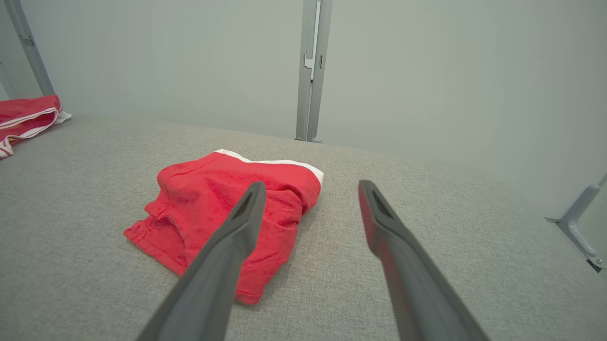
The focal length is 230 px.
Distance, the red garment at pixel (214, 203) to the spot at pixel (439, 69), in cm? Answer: 70.8 centimeters
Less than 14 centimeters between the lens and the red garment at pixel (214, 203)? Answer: no
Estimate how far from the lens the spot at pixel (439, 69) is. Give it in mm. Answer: 652 millimeters
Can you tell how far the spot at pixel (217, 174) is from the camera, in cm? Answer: 24.4 centimeters
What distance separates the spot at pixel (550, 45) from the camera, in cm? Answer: 57.1 centimeters
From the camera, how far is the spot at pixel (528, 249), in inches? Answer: 10.9 inches
